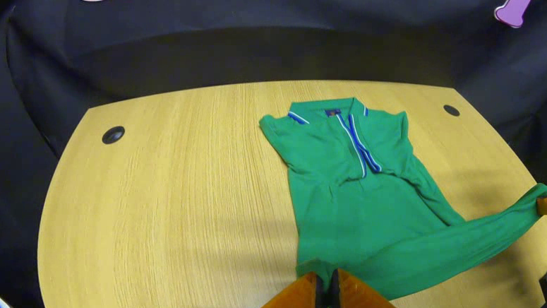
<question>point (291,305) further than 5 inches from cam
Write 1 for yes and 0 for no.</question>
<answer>0</answer>
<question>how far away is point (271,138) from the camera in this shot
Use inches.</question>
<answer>Looks like 13.0 inches.</answer>
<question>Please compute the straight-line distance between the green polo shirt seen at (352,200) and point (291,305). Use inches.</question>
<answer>I'd say 7.8 inches.</answer>
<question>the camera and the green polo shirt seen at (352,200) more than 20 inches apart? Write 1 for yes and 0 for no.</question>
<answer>0</answer>
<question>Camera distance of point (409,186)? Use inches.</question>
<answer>Estimated at 10.6 inches.</answer>
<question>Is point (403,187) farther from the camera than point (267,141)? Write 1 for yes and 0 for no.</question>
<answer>0</answer>
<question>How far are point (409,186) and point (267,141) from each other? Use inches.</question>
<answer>Around 8.5 inches, point to point.</answer>
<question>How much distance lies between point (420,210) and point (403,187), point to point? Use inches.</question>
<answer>roughly 1.8 inches</answer>
